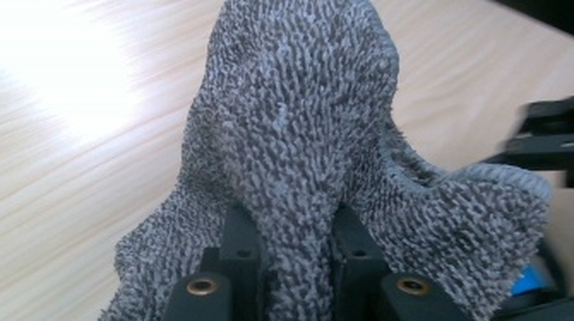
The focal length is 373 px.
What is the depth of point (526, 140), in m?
0.191
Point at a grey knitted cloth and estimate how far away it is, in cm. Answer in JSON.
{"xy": [298, 110], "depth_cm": 8.8}
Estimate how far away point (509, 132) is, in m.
0.269
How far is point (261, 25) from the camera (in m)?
0.095
